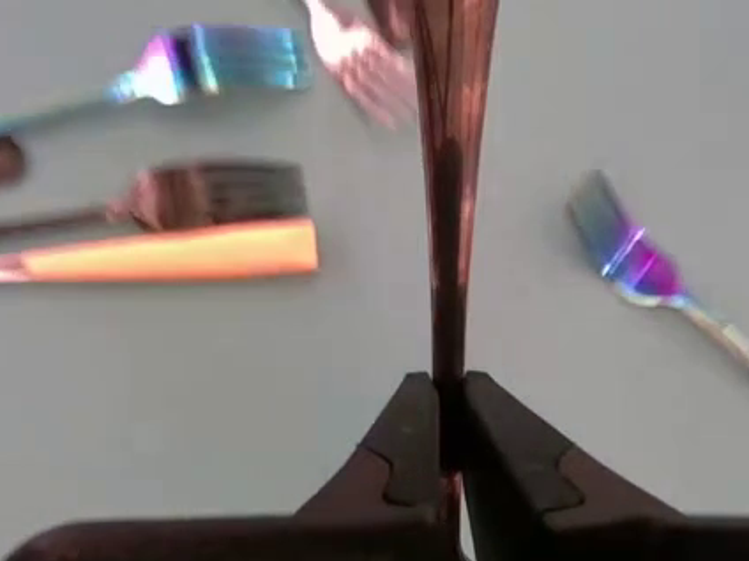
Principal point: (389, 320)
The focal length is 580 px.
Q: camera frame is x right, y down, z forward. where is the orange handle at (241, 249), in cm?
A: (-5.6, -2.7, 22.5)
